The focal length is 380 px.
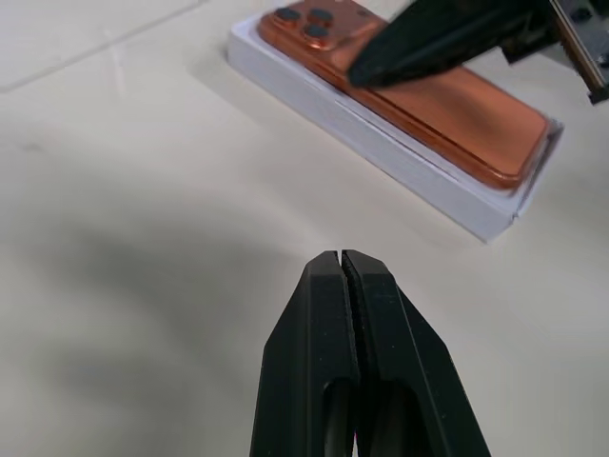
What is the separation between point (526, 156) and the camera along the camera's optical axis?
7.00 inches

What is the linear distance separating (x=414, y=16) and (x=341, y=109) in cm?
5.2

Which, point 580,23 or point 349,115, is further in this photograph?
point 349,115

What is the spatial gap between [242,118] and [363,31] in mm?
86

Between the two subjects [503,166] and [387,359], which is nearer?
[387,359]

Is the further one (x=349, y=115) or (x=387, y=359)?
(x=349, y=115)

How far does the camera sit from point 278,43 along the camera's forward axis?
0.659ft

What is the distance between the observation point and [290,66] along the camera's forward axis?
7.78 inches

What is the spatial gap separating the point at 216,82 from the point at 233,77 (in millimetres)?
11

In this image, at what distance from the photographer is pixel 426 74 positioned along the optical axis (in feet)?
0.542

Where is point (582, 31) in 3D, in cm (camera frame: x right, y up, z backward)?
(9.7, 6.9, -12.8)

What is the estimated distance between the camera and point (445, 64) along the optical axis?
0.523ft

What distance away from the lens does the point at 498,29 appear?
5.75 inches

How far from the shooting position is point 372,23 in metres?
0.220

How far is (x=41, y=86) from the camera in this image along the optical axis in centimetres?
18.9

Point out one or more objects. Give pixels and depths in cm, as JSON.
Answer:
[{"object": "shallow white box", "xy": [400, 160], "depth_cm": 18.9}]

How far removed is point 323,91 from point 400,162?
5.4cm

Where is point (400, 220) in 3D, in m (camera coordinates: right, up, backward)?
(0.048, 0.005, -0.190)
